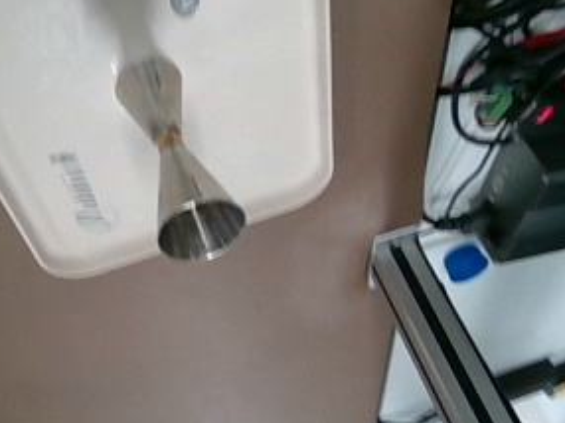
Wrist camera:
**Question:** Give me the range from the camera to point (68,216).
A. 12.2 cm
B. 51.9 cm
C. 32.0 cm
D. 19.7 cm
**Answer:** B

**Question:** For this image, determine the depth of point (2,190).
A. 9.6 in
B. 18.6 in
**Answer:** B

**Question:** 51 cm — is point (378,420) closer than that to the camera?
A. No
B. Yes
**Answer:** A

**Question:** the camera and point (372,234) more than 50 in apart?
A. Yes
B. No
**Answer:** B

